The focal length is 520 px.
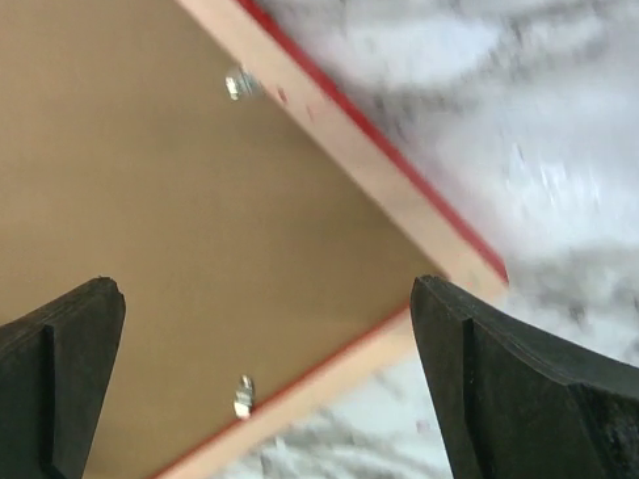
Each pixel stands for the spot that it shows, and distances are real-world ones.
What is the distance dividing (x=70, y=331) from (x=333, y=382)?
17.7cm

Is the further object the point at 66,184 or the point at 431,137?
the point at 66,184

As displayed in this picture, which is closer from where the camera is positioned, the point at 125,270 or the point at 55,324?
the point at 55,324

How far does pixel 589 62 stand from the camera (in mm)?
185

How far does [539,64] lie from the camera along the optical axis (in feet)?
0.618

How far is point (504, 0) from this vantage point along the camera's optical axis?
18.2cm

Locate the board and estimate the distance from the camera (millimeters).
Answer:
[59,101], 230 millimeters

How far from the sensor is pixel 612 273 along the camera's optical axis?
0.218m

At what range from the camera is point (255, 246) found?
0.244 m

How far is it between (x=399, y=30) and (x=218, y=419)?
228mm

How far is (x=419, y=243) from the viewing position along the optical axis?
225 mm

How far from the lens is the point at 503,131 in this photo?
0.201 metres

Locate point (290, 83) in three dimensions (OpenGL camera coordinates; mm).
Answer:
(-12, 63, -204)

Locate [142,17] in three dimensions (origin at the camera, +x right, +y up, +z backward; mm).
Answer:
(-74, 92, -206)

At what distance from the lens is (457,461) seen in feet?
0.385

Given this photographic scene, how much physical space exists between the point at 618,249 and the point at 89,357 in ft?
0.652

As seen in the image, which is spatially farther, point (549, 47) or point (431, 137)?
point (431, 137)

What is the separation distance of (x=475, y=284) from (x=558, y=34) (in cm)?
10.3
